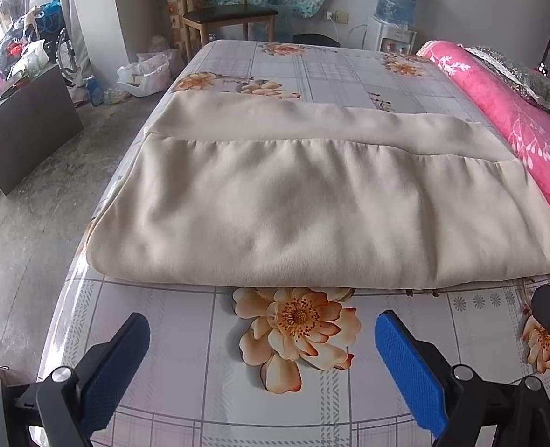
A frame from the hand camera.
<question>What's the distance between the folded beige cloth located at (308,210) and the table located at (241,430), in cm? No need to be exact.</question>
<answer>17</answer>
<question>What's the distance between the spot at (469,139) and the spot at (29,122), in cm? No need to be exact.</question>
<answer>155</answer>
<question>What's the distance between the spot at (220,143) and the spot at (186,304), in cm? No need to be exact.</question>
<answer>16</answer>
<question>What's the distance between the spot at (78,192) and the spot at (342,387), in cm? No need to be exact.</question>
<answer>114</answer>
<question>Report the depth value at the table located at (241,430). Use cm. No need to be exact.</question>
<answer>15</answer>
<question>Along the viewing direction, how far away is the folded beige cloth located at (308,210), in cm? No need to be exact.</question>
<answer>23</answer>
